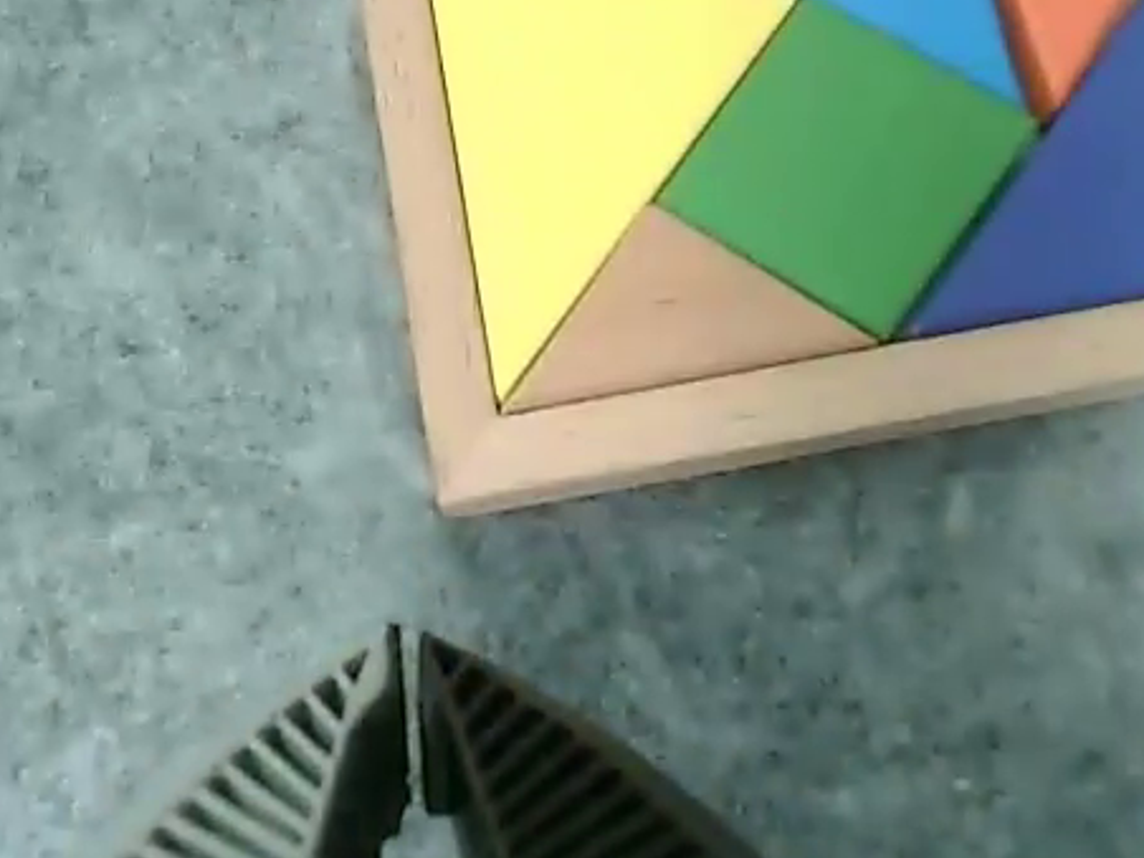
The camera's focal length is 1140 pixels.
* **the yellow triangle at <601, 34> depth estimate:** 6.1 inches.
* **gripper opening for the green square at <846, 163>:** 1.4 inches.
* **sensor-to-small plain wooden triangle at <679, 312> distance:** 5.9 inches.
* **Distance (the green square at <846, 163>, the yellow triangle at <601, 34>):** 1.5 inches.
